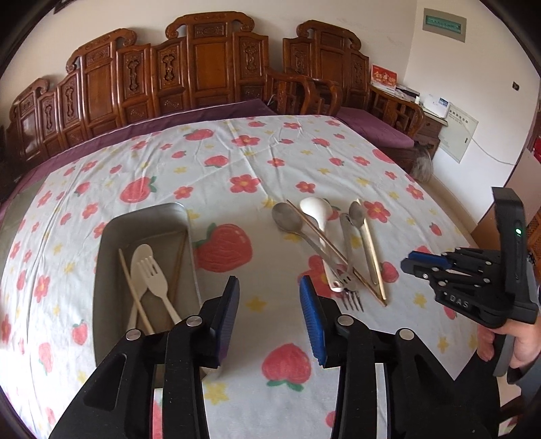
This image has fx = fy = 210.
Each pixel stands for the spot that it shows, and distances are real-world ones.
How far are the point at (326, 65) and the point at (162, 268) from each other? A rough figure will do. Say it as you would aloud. one hundred fifty-one centimetres
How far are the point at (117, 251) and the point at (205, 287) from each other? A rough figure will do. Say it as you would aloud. fourteen centimetres
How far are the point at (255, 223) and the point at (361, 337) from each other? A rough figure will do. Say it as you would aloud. twenty-four centimetres
